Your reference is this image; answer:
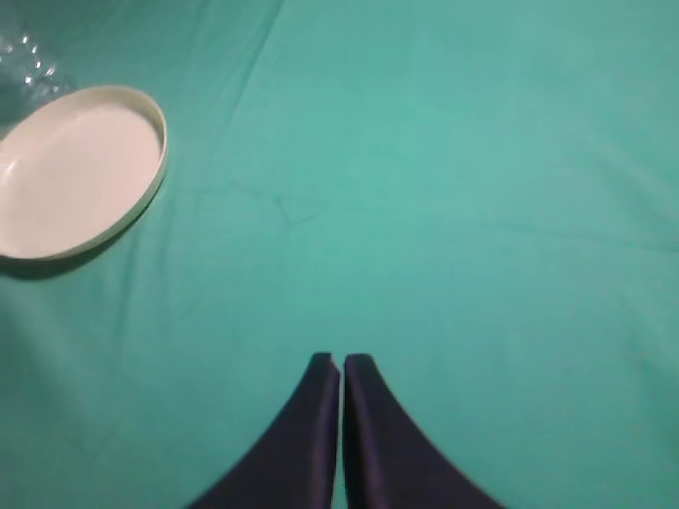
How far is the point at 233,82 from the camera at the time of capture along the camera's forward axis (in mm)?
515

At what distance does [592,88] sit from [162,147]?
0.366 m

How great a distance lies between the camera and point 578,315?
32.4 centimetres

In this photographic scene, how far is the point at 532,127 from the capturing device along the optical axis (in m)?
0.403

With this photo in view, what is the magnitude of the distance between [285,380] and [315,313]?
1.95 inches

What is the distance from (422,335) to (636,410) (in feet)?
0.410

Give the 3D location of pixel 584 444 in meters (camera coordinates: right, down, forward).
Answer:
(0.133, 0.115, 0.288)

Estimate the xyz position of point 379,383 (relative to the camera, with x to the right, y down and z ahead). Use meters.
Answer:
(0.007, 0.028, 0.097)

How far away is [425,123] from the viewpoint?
430mm

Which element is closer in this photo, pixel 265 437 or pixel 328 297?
pixel 265 437

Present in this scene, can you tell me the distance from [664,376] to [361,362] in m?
0.263

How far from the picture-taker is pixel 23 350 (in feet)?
1.301

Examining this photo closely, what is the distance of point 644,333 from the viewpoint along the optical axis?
0.310m

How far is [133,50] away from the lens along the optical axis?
0.582 metres

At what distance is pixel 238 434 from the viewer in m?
0.328

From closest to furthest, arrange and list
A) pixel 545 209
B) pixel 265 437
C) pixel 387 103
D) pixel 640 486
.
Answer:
1. pixel 265 437
2. pixel 640 486
3. pixel 545 209
4. pixel 387 103

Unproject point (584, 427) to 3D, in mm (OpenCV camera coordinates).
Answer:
(135, 107, 292)

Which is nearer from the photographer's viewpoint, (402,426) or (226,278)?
(402,426)

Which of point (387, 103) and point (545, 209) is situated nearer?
point (545, 209)

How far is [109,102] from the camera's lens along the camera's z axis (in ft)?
1.709

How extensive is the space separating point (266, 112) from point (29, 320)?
0.261 m

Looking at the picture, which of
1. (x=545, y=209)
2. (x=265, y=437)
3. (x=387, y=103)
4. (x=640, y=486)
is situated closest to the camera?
(x=265, y=437)

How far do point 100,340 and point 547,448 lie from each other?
0.310 m
